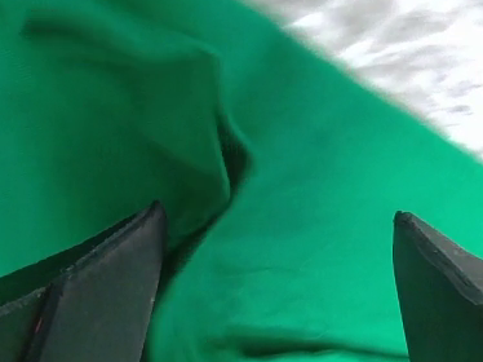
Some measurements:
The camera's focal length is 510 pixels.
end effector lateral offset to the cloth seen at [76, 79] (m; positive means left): 0.06
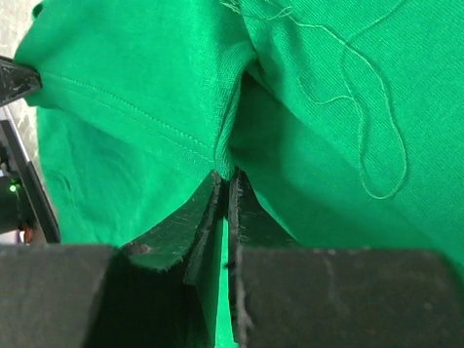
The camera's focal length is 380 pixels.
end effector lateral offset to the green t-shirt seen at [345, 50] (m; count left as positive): -0.04
